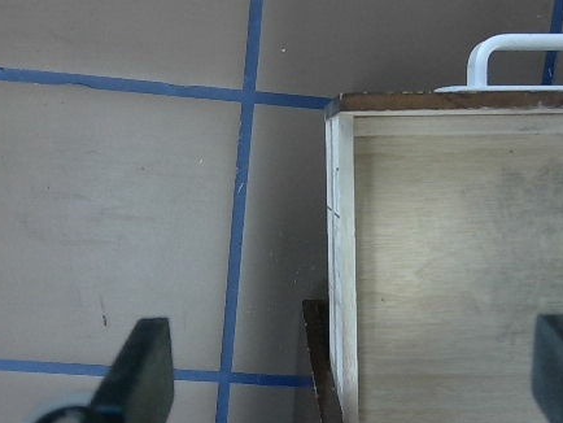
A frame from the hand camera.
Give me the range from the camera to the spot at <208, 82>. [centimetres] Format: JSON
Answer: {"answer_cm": 47.2}
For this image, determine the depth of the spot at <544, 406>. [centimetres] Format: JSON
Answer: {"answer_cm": 13.8}
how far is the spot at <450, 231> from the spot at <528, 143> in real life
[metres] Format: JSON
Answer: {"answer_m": 0.075}
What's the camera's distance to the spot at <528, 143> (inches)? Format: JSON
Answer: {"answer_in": 14.9}
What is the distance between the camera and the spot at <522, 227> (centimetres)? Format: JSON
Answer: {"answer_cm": 38.3}
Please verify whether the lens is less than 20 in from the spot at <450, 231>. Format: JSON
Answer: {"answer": true}
